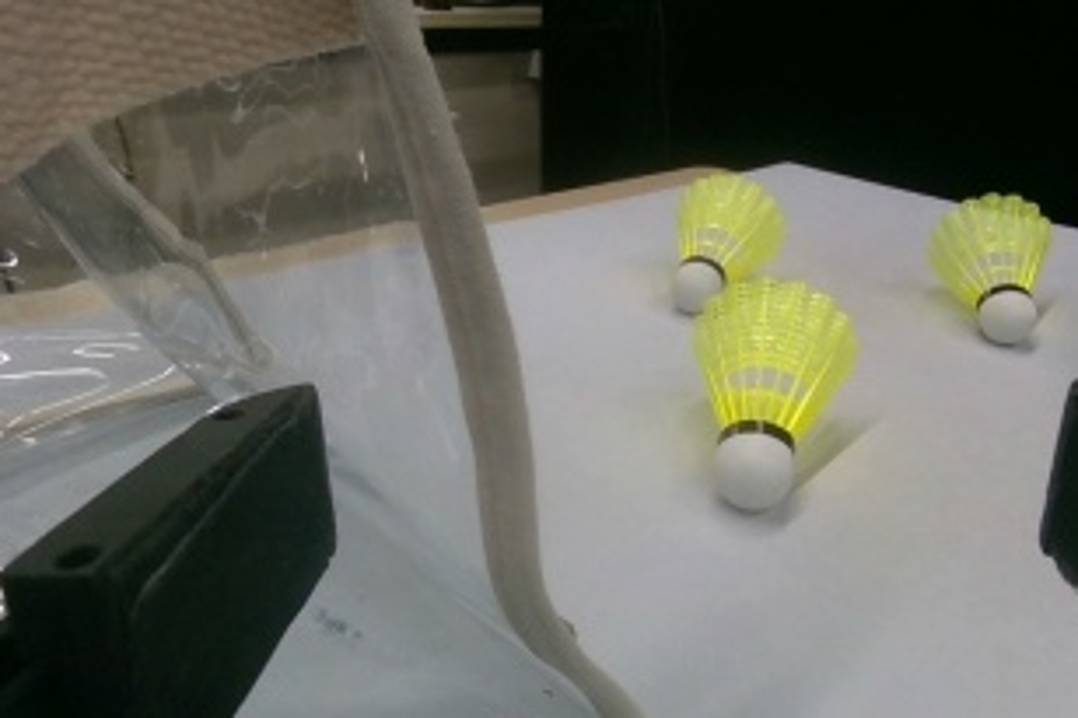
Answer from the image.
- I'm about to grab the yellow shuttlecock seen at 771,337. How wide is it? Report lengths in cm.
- It measures about 4.8 cm.
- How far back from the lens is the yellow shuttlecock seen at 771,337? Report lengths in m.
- It's about 0.272 m away.
